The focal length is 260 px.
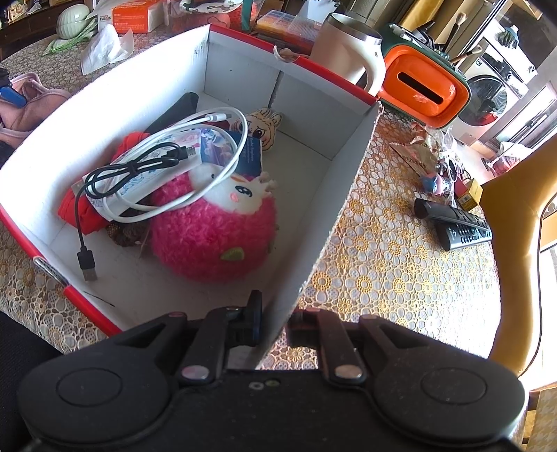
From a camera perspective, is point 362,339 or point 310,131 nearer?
point 362,339

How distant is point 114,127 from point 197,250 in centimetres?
16.4

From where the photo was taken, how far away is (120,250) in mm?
201

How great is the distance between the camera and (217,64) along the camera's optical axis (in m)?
0.255

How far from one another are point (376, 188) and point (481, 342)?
290 mm

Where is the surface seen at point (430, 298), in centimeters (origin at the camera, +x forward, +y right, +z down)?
(27.5, 19.6, 7.7)

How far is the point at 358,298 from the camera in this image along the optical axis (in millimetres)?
251

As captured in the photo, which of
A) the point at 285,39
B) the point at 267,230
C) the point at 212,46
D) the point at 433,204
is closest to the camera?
the point at 267,230

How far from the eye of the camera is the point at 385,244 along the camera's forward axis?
0.286 meters

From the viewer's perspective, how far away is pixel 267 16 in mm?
396

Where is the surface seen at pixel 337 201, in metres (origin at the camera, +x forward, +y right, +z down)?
(0.159, 0.040, -0.022)

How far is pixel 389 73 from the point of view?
0.343 metres

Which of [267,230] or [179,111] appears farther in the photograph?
[179,111]

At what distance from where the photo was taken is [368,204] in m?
0.302

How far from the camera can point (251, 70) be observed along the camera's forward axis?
0.249 m

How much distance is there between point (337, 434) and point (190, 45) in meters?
0.321

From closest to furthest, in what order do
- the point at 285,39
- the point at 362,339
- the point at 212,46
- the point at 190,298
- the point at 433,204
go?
the point at 362,339
the point at 190,298
the point at 212,46
the point at 433,204
the point at 285,39

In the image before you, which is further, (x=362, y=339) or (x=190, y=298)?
(x=190, y=298)

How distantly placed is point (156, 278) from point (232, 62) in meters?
0.247

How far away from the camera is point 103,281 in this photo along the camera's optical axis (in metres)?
0.187

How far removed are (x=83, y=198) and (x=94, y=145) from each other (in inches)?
2.34

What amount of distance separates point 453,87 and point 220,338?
0.512m

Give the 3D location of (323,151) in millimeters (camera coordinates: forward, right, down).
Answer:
(300, 61, -105)
